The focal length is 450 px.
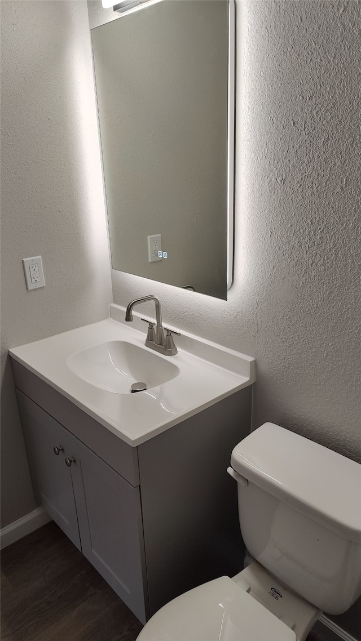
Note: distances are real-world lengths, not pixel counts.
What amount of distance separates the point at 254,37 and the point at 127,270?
95 centimetres

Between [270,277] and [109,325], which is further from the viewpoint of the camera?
[109,325]

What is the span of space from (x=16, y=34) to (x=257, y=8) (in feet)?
2.67

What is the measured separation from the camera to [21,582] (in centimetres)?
173

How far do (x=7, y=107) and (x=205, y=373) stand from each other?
1.10 meters

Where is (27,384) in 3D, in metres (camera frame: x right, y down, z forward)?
(-0.56, 0.24, 1.67)

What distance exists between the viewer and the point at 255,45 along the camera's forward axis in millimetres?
1167

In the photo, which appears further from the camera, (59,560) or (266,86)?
(59,560)

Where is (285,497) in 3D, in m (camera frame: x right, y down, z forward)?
(0.26, 0.43, 1.10)

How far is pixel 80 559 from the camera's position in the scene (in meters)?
1.82

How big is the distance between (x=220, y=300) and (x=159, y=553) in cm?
79

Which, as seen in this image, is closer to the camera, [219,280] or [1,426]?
[219,280]

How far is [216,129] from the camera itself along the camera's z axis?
51.2 inches

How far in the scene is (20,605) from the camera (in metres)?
1.65

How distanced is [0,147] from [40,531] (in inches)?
61.1

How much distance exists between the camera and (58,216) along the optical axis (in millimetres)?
1730

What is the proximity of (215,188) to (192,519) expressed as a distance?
3.36ft

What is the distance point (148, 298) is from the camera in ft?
5.06

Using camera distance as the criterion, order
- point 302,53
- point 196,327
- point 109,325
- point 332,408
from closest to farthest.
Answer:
point 302,53 < point 332,408 < point 196,327 < point 109,325

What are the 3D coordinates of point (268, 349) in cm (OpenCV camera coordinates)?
(27, 9, 139)

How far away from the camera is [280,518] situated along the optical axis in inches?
46.2

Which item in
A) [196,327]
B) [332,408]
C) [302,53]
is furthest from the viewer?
[196,327]

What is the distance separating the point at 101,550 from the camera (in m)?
1.54
